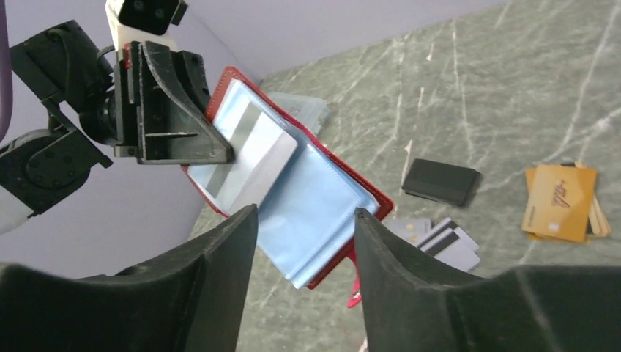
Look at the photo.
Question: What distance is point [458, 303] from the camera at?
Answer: Point [458, 303] sits about 4.4 centimetres away.

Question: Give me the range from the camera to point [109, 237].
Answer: Roughly 65.7 centimetres.

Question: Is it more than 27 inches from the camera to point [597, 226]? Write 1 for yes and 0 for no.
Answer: 0

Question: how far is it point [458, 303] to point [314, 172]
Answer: Around 17.3 centimetres.

